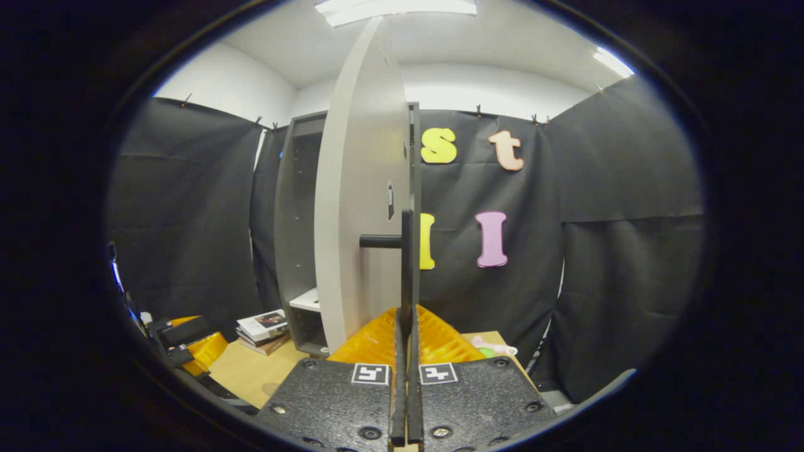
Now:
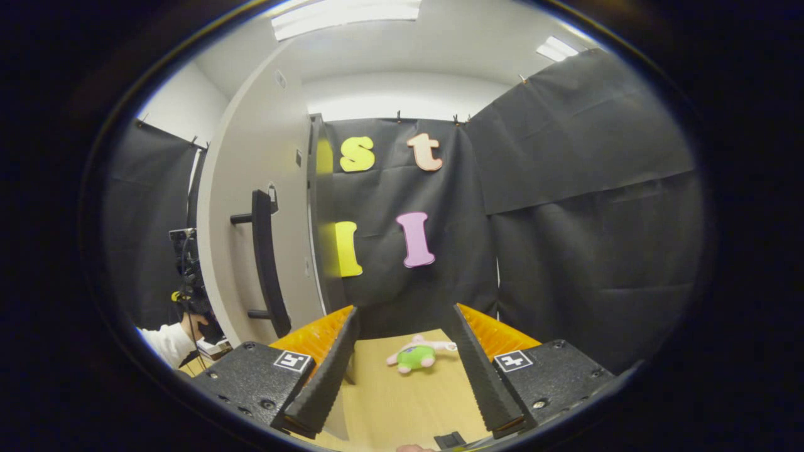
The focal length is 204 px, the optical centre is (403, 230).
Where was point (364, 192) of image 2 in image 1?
[444, 185]
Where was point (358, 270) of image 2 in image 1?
[431, 264]
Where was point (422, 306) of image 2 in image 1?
[485, 307]
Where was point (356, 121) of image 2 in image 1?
[436, 112]
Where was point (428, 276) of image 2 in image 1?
[496, 277]
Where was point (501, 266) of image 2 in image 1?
[566, 276]
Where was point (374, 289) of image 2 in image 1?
[444, 284]
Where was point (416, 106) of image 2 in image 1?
[496, 102]
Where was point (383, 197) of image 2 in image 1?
[463, 192]
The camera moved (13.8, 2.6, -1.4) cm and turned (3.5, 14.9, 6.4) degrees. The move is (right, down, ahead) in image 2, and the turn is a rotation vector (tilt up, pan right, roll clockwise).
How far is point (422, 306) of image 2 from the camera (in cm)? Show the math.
Match in image 1: (485, 307)
Lens distortion: too large to triangulate
Estimated depth ≈ 105.2 cm
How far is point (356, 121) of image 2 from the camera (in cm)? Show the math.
Match in image 1: (436, 112)
Lens distortion: too large to triangulate
Estimated depth ≈ 110.4 cm
